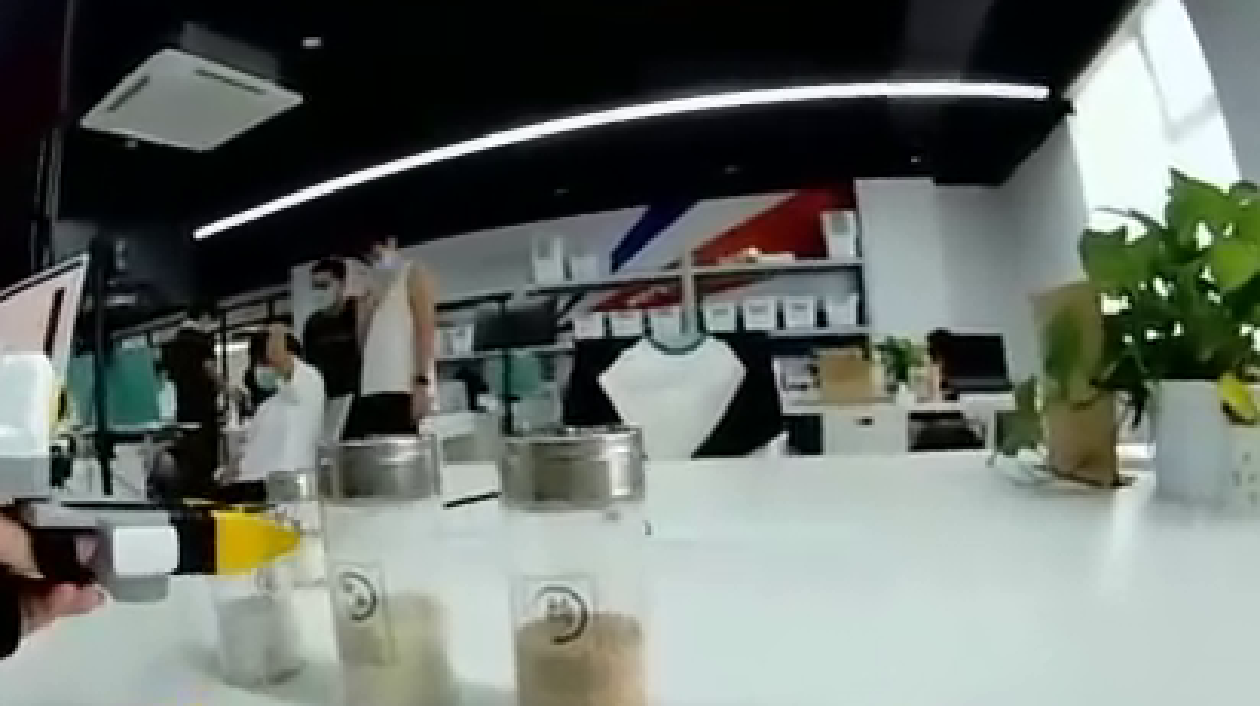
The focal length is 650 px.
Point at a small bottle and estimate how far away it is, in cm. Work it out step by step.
Pixel: (576, 490)
Edges: (510, 591), (642, 589)
Size in pixels = √((642 − 510)² + (591 − 589)²) = 132 px
Physical size ≈ 4.8 cm
Distance from the camera = focal length × physical size / size in pixels = 650 × 4.8 / 132 = 23.6 cm
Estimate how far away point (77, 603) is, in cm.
22.2
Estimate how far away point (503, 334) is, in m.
4.084
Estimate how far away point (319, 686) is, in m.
0.300
